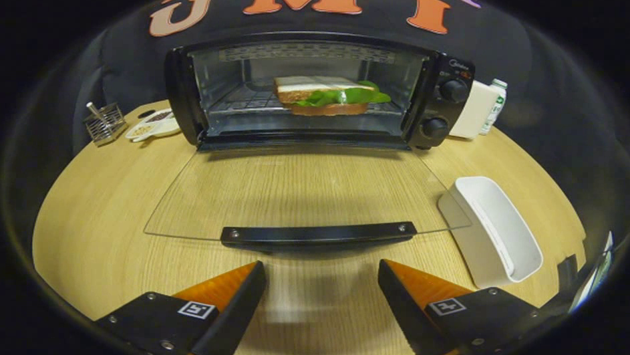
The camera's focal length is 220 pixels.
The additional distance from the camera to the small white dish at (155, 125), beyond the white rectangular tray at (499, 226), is 19 centimeters.
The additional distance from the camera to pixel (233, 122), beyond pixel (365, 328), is 17 centimeters.
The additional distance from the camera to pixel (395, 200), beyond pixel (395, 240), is 7 centimeters.
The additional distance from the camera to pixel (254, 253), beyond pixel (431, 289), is 9 centimeters.
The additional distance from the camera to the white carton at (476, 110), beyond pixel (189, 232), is 13 centimeters.
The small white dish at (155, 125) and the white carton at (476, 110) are 66 centimeters apart.
